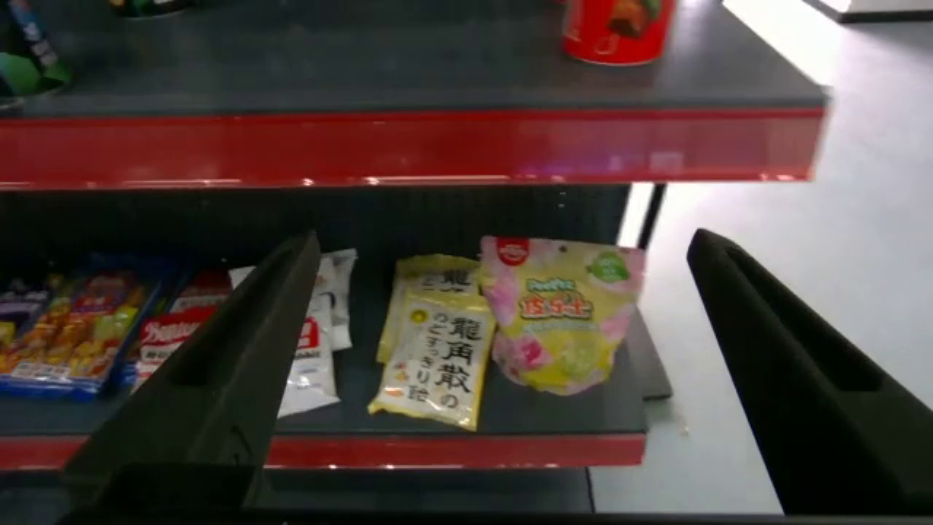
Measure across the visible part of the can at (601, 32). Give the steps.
Physical size: about 6.2 cm
Endpoints: (563, 32), (666, 32)
Size in the image = 666 - 563 = 103 px
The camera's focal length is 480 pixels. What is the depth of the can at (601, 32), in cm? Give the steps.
Distance from the camera = focal length * physical size / size in the image = 480 * 6.2 / 103 = 28.9 cm
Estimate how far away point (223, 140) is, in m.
0.27
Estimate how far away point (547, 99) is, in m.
0.27
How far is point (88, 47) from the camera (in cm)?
35.3
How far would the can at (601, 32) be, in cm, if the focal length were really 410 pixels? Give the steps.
Distance from the camera = focal length * physical size / size in the image = 410 * 6.2 / 103 = 24.7 cm
